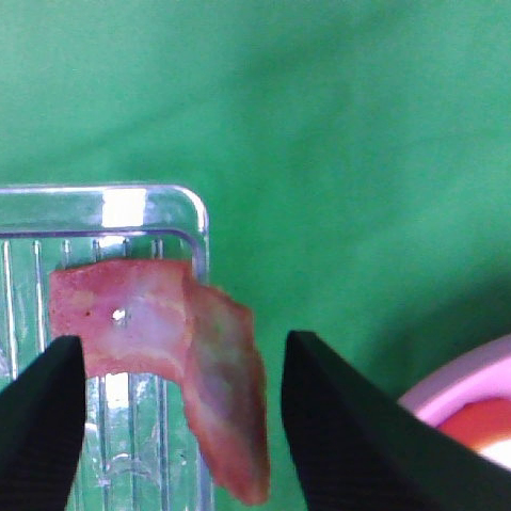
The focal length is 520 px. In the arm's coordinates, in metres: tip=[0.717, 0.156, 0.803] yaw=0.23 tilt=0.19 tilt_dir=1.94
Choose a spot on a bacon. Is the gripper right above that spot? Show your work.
Bacon: pixel (142, 315)
Where the gripper would land: (182, 295)
Gap right in the picture ~ -0.015 m
Gap up in the picture ~ -0.011 m
Picture right, in the arm's axes = (cos(yaw), sin(yaw)) = (cos(0.23), sin(0.23)) = (0.974, 0.228)
Picture up, in the arm's axes = (-sin(yaw), cos(yaw)) = (-0.228, 0.974)
Move = gap right * picture right + gap up * picture up = -0.015 * (0.974, 0.228) + (-0.011) * (-0.228, 0.974) = (-0.012, -0.014) m
Goal = tip + move = (0.717, 0.156) + (-0.012, -0.014) = (0.705, 0.142) m
Length of the move = sqrt((-0.012)**2 + (-0.014)**2) = 0.018 m
Lined up (within 0.02 m)? 0.018 < 0.02, so yes
